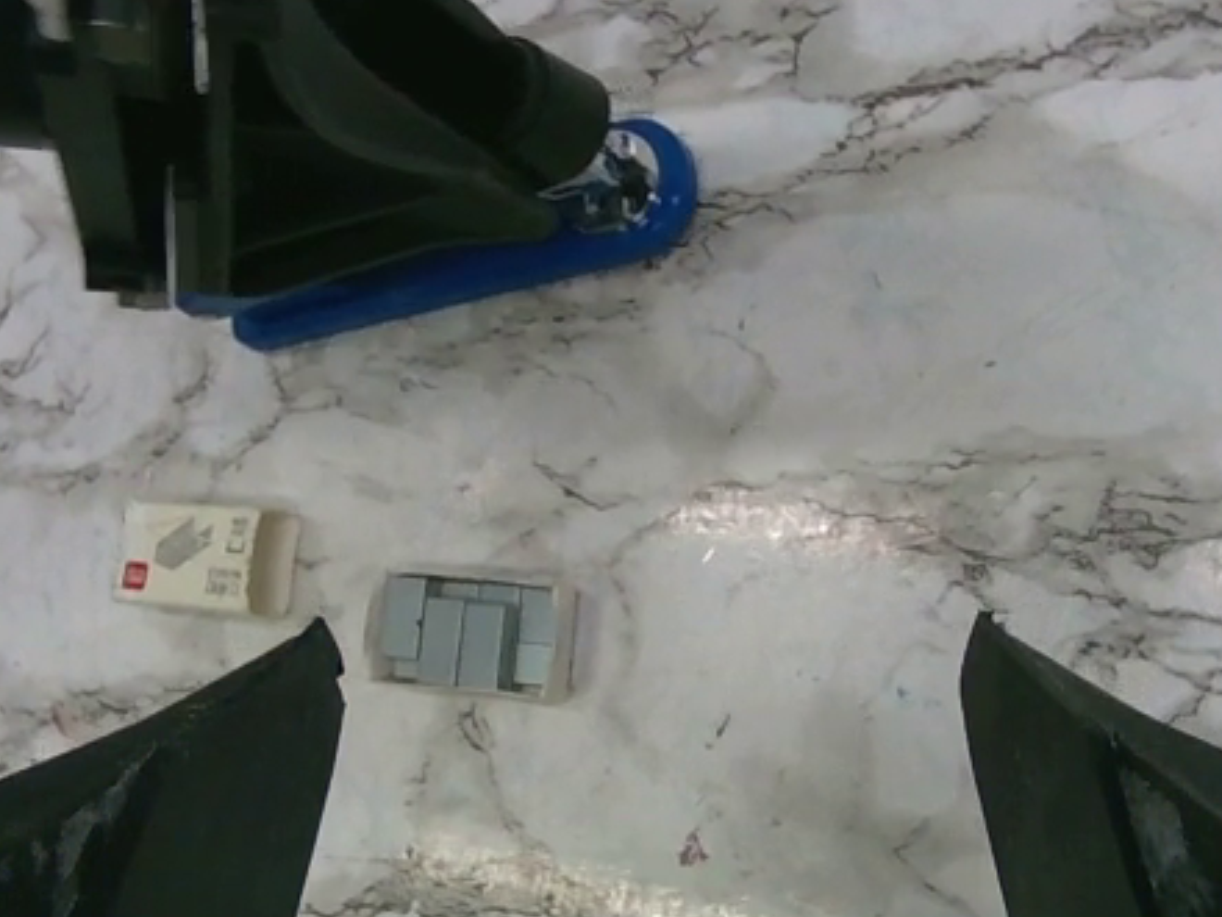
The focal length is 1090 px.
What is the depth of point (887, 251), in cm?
27.2
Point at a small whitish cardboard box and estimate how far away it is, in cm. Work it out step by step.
Position in the image: (195, 557)
Edges: (201, 609), (212, 507)
Size in pixels = √((212 - 201)² + (609 - 507)²) = 103 px
Real size ≈ 3.0 cm
Depth = focal length · real size / size in pixels = 1090 · 3.0 / 103 = 31.7 cm
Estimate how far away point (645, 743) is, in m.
0.275
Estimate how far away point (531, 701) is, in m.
0.286
